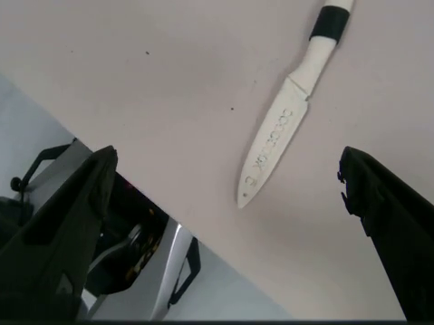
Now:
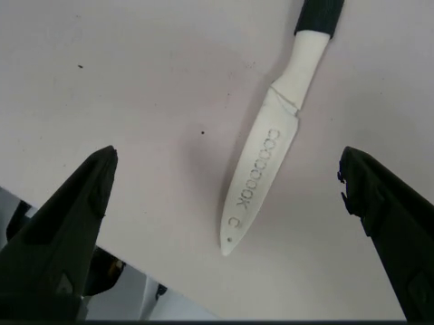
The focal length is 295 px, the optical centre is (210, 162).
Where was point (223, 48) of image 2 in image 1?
[253, 46]
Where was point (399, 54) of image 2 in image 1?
[392, 59]
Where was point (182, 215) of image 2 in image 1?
[209, 171]
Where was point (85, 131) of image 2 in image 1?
[144, 99]
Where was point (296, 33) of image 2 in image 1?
[311, 38]
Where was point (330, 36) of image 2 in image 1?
[336, 41]
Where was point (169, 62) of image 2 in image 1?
[212, 53]
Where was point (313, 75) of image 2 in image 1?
[321, 70]
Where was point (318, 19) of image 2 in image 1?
[328, 28]
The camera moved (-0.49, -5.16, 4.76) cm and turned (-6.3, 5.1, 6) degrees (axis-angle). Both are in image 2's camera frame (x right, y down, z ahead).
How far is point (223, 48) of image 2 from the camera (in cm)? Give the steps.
In image 1: (253, 46)
Lens distortion: small
With the camera's turn undone = (253, 46) rotated by (6.3, -5.1, -6) degrees = (213, 5)
Disparity in y = 5 - 48 = -43 px
Pixels from centre = 5 - 162 = -157 px
Depth = (focal length * move down - pixels from centre * move ahead) / disparity = (295 * (-5.16) - (-157) * 4.76) / (-43) = (-1522.2 - (-747.32)) / (-43) = -774.88 / (-43) = 18.0 cm
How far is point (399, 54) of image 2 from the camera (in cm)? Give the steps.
In image 1: (392, 59)
Lens distortion: small
With the camera's turn undone = (392, 59) rotated by (6.3, -5.1, -6) degrees = (352, 10)
Disparity in x = 352 - 399 = -47 px
Pixels from centre = 352 - 210 = 142 px
Depth = (focal length * move right - pixels from centre * move ahead) / disparity = (295 * (-0.49) - 142 * 4.76) / (-47) = (-144.55 - 675.92) / (-47) = -820.47 / (-47) = 17.5 cm
